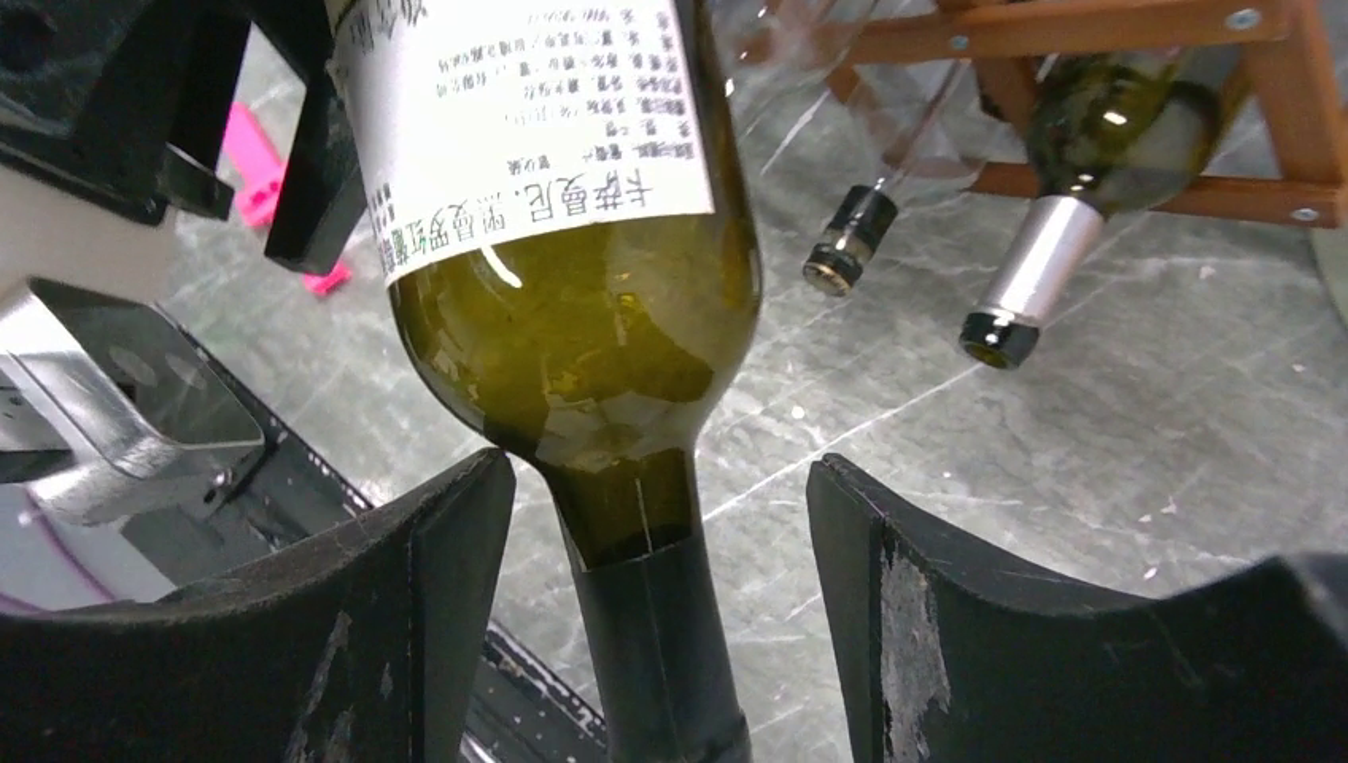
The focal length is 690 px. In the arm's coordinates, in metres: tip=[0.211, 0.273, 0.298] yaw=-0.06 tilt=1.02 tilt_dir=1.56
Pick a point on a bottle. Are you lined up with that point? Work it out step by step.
Bottle: at (541, 112)
Where the gripper would land, going straight down: (659, 464)
Error right in the image ~ -0.011 m
Error up in the image ~ 0.052 m
Image right, in the arm's axes = (cos(yaw), sin(yaw)) = (cos(-0.06), sin(-0.06)) = (0.998, -0.060)
Image up, in the arm's axes = (-sin(yaw), cos(yaw)) = (0.060, 0.998)
Move = error right * image right + error up * image up = -0.011 * (0.998, -0.060) + 0.052 * (0.060, 0.998) = (-0.008, 0.053) m
Target = tip + move = (0.211, 0.273) + (-0.008, 0.053) = (0.203, 0.326) m
Distance to move = sqrt((-0.008)**2 + 0.053**2) = 0.054 m
Lined up (within 0.02 m)? 0.054 >= 0.02, so no
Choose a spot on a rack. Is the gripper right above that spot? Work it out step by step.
Rack: at (999, 32)
Where the gripper would land, going straight down: (659, 464)
Error right in the image ~ 0.124 m
Error up in the image ~ 0.179 m
Image right, in the arm's axes = (cos(yaw), sin(yaw)) = (cos(-0.06), sin(-0.06)) = (0.998, -0.060)
Image up, in the arm's axes = (-sin(yaw), cos(yaw)) = (0.060, 0.998)
Move = error right * image right + error up * image up = 0.124 * (0.998, -0.060) + 0.179 * (0.060, 0.998) = (0.134, 0.171) m
Target = tip + move = (0.211, 0.273) + (0.134, 0.171) = (0.345, 0.444) m
Distance to move = sqrt(0.134**2 + 0.171**2) = 0.217 m
Lined up (within 0.02 m)? 0.217 >= 0.02, so no
